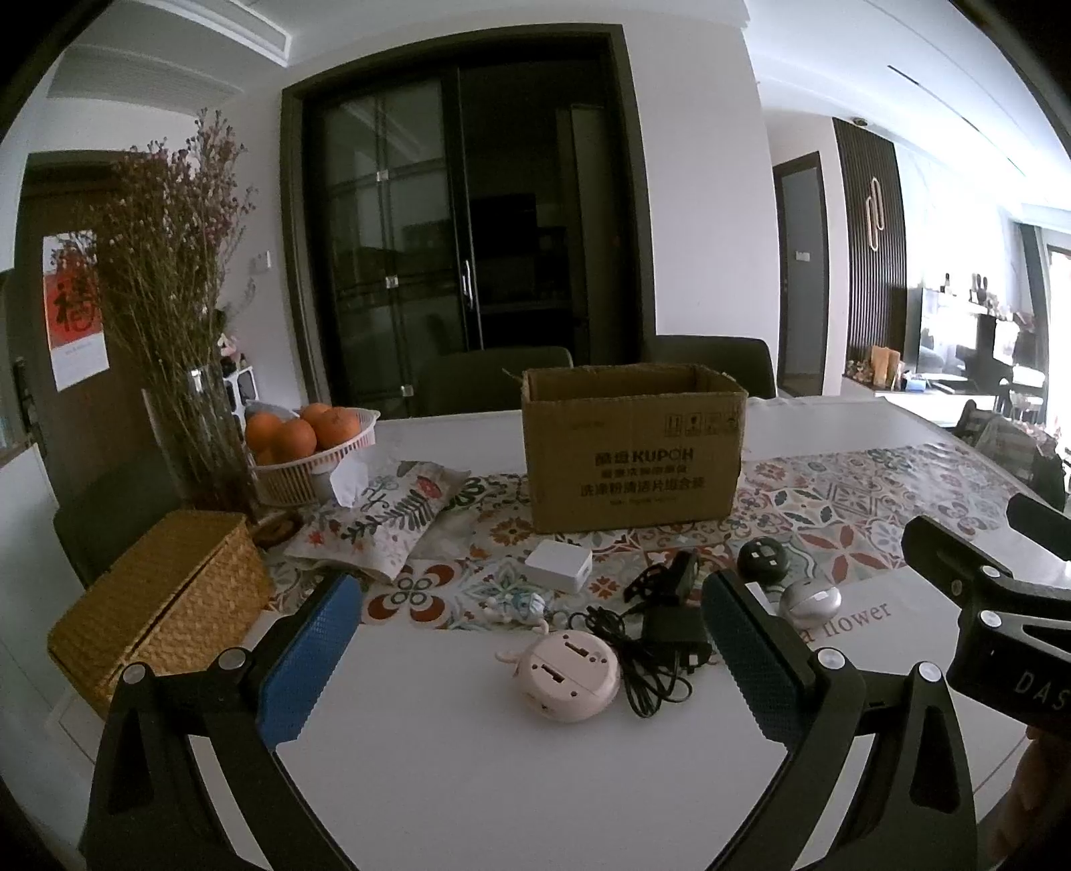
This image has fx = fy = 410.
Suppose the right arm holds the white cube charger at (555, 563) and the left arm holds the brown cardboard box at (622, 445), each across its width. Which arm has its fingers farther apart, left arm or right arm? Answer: left arm
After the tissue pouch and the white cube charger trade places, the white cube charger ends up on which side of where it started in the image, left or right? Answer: left
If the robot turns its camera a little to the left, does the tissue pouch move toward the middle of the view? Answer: yes
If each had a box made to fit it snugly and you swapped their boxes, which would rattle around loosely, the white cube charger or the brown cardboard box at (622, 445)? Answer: the white cube charger
